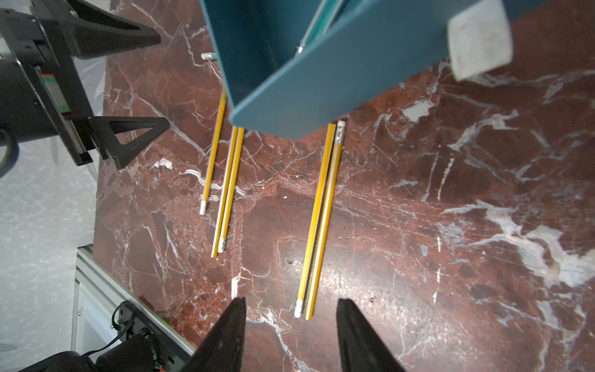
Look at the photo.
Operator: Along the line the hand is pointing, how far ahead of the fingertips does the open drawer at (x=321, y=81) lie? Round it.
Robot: 3cm
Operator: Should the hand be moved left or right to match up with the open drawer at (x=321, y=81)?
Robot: right
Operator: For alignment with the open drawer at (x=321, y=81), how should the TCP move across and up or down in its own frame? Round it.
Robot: right by 1cm, up by 9cm
